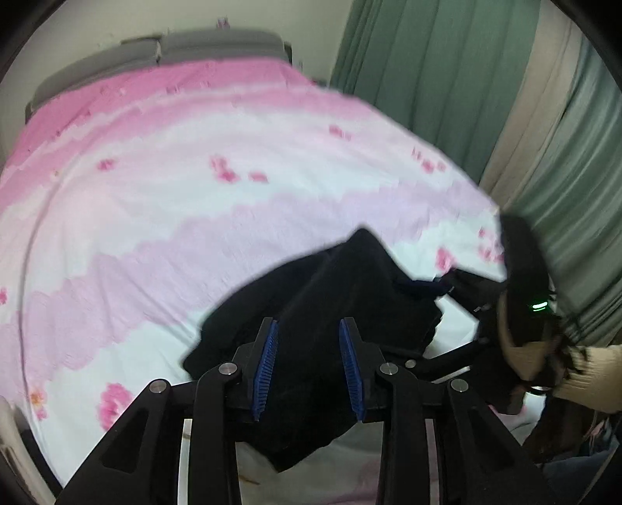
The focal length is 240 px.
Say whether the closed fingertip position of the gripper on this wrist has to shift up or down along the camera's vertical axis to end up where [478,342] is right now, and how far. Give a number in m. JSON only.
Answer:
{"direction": "down", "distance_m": 0.026}

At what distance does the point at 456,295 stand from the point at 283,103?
79.1 cm

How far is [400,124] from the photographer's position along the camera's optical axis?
144.6cm

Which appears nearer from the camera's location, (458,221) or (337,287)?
(337,287)

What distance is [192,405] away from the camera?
6.1 cm

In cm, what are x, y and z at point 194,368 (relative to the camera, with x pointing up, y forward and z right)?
(-9.8, 18.3, -10.5)

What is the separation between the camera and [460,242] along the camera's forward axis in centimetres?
48.4

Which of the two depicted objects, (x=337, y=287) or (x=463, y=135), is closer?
(x=337, y=287)

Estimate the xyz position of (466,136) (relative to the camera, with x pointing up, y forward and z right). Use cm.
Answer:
(79.1, 110.7, 98.8)

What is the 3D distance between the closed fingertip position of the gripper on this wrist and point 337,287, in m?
0.088

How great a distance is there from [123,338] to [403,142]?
0.864 meters

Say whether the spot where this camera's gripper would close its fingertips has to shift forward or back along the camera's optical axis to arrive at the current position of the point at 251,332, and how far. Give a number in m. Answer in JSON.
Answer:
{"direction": "forward", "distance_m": 0.075}

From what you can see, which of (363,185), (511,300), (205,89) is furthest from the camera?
(205,89)

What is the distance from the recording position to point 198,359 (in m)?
0.187

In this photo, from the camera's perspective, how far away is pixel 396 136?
70.2cm

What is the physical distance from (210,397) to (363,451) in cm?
23.3

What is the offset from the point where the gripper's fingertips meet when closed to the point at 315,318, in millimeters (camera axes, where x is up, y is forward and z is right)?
(-13, 64, 5)

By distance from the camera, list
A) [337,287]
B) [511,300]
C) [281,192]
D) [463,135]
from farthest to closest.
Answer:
[463,135]
[281,192]
[337,287]
[511,300]

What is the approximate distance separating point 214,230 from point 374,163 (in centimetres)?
42.8

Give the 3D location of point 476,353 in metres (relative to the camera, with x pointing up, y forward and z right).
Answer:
(-0.067, 0.132, 0.121)

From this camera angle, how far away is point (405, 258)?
0.397m

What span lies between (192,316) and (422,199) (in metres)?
0.533

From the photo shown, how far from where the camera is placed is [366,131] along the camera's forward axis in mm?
676

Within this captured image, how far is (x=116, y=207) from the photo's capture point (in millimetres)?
281

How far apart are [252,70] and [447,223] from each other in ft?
3.638

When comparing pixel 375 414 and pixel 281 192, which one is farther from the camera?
pixel 281 192

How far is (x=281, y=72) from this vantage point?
90.9 centimetres
